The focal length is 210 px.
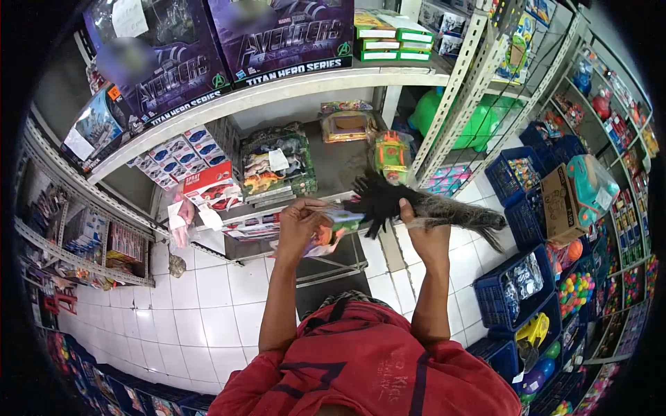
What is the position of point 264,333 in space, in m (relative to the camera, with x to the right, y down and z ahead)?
(-0.136, 0.229, 0.317)

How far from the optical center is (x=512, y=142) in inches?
65.98

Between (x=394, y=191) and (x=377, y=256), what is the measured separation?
1087 mm

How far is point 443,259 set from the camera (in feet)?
0.873

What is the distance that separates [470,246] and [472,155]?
0.879 meters

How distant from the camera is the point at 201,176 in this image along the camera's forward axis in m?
0.562

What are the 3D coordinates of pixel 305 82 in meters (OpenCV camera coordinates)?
(-0.057, -0.202, 0.303)

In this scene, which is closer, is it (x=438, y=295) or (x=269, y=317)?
(x=438, y=295)

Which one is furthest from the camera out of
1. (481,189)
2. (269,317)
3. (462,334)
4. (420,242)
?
(481,189)

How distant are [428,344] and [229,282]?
4.778 feet

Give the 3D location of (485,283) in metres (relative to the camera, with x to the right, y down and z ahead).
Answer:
(1.037, 0.546, 1.187)

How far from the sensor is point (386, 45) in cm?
31.8

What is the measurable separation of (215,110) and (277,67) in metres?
0.128

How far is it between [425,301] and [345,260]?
2.491ft

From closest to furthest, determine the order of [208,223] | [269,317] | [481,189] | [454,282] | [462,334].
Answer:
[269,317]
[208,223]
[462,334]
[454,282]
[481,189]

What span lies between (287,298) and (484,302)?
5.013ft

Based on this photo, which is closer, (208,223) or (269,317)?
(269,317)

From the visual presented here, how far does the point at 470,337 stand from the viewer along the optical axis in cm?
110.2

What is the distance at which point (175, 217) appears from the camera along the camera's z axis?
625 millimetres

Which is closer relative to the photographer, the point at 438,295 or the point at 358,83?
the point at 438,295

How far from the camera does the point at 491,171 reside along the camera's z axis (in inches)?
64.70

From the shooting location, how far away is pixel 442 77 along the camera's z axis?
0.338 metres

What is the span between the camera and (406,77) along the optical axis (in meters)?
0.331
